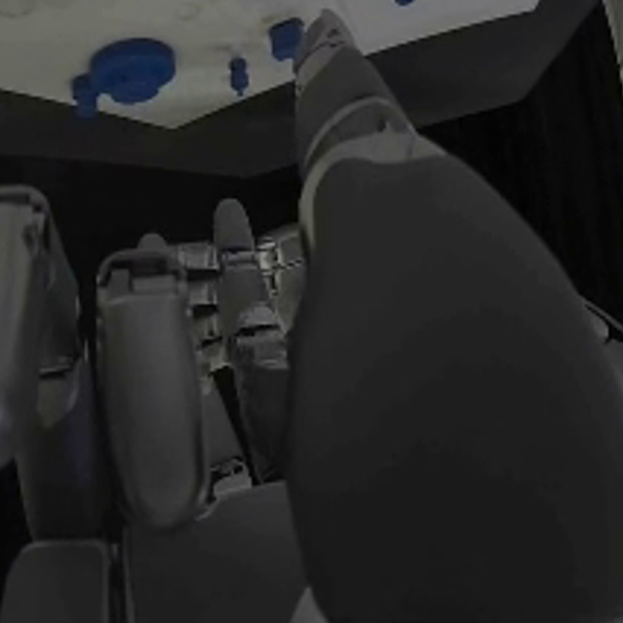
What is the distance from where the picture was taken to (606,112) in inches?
44.41

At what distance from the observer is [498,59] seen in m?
0.390

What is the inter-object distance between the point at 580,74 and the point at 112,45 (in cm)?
156.8

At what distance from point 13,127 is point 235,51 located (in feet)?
0.705

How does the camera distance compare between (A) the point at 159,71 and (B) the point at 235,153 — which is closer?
(A) the point at 159,71

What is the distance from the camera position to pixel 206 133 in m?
0.454

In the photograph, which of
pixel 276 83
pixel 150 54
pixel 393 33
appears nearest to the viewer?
pixel 150 54

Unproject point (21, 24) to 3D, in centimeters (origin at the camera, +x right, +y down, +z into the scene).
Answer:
(-15.7, -11.7, 15.3)

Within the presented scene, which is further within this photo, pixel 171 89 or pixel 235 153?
pixel 235 153

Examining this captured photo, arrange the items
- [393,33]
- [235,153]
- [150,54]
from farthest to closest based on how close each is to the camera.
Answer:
[235,153] > [393,33] > [150,54]

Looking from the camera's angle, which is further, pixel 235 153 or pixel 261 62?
pixel 235 153

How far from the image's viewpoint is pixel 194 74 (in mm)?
287

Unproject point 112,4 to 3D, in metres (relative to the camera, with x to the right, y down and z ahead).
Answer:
(-0.107, -0.127, 0.166)

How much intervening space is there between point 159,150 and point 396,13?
353mm

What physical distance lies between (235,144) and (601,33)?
1.439m

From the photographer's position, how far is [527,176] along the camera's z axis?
1.314 metres

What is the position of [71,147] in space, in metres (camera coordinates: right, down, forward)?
(-0.268, -0.138, 0.373)

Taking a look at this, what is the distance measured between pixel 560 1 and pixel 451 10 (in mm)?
122

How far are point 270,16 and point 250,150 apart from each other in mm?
381

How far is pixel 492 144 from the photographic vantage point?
1342 mm

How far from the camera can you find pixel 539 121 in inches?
49.19

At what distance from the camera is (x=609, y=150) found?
115.1 centimetres

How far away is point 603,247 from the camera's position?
4.022 ft
